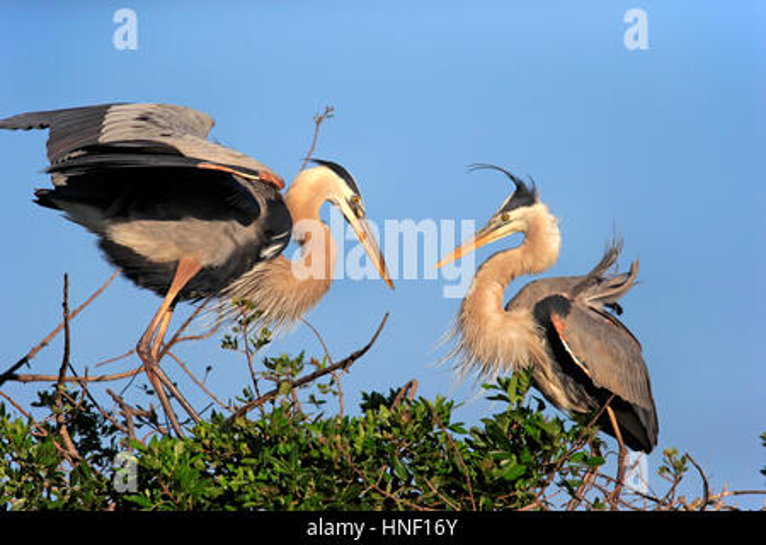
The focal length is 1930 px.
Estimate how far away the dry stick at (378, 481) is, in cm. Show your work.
Edges: (336, 437), (421, 511)
True span ≈ 35.6 cm
Span in the image = √((421 - 336)² + (511 - 437)²) = 113 px
Distance = focal length × true span / span in the image = 1930 × 35.6 / 113 = 608.0 cm
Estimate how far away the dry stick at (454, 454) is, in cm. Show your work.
Edges: (435, 409), (477, 510)
True span ≈ 34.2 cm
Span in the image = √((477 - 435)² + (510 - 409)²) = 109 px
Distance = focal length × true span / span in the image = 1930 × 34.2 / 109 = 605.6 cm
